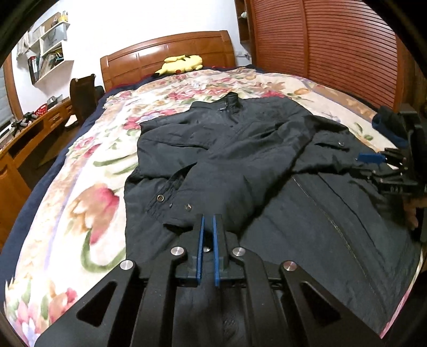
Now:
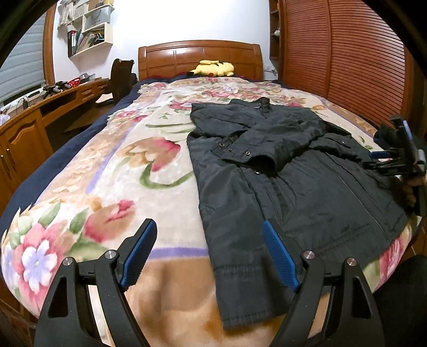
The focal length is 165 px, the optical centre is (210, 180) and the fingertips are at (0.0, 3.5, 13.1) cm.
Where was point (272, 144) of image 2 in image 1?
[225, 191]
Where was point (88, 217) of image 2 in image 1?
[49, 305]
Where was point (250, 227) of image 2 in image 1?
out of view
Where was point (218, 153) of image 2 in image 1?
[156, 213]
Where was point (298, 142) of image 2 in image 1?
[273, 170]
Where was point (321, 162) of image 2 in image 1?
[309, 201]
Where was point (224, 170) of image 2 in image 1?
[162, 246]
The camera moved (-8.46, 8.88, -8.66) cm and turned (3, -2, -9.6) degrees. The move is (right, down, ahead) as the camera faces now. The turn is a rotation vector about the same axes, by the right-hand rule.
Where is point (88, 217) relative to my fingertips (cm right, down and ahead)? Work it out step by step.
Match in image 1: (49, 305)
Lens distortion: too large to triangulate
Depth ≈ 17.4 cm
Right of the camera ≈ -16.4 cm
Down from the camera ≈ 5.1 cm
Offset = (right, down, depth) - fingertips = (-16.4, 5.1, 17.4) - (0.0, 3.5, 13.1) = (-16.4, 1.6, 4.3) cm
Between the fingers? no
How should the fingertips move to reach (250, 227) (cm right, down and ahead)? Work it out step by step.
Match in image 1: out of view, so can't triangulate
Depth ≈ 14.6 cm
Right of the camera ≈ 3.8 cm
Down from the camera ≈ 4.4 cm
Offset = (right, down, depth) - fingertips = (3.8, 4.4, 14.6) - (0.0, 3.5, 13.1) = (3.8, 0.9, 1.5) cm
Between the fingers? maybe
